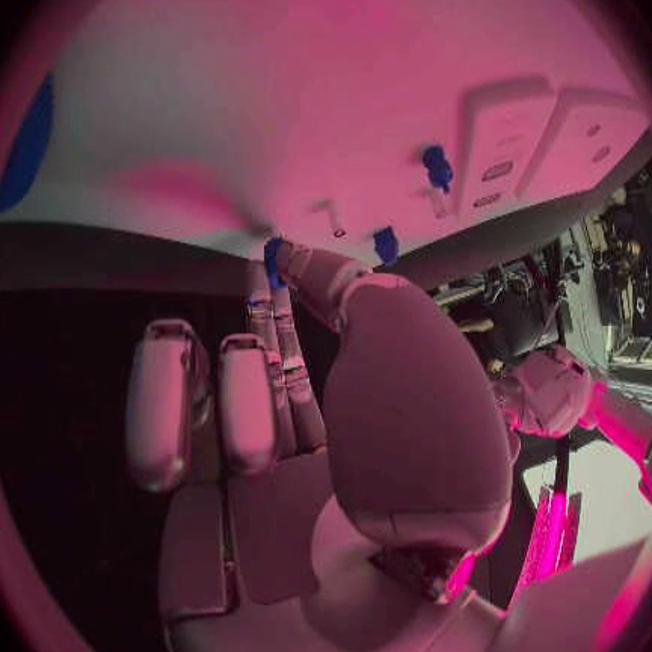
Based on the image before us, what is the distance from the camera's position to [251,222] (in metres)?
0.12

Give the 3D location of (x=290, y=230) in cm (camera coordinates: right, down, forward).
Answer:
(-2.5, -5.4, 13.7)

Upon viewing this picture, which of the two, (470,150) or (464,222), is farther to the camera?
(464,222)

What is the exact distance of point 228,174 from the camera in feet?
0.25

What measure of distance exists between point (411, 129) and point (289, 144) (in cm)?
5.8

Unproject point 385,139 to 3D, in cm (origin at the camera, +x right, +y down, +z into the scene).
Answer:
(2.8, -7.3, 8.1)

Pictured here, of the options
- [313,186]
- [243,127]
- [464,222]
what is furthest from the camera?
[464,222]

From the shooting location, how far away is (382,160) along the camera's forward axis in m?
0.09

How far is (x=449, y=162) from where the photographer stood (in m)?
0.10

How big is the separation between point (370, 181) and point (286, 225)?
5.9cm

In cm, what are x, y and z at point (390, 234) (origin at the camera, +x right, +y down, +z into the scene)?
(5.6, -6.4, 16.7)

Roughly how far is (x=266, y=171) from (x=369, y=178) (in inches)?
2.32

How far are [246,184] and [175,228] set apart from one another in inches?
1.89

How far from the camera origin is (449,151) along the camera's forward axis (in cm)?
8.9

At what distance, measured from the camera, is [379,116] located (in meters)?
0.07

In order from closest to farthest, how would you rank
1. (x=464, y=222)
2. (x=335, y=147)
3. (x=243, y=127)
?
(x=243, y=127) → (x=335, y=147) → (x=464, y=222)

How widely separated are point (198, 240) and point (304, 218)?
2.77 inches

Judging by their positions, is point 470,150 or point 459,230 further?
point 459,230

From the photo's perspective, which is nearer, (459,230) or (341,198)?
(341,198)

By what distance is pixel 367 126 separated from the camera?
72 millimetres

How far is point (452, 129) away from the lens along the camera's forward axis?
74 mm

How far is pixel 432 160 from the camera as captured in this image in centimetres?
9.1

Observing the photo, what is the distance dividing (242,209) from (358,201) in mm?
74
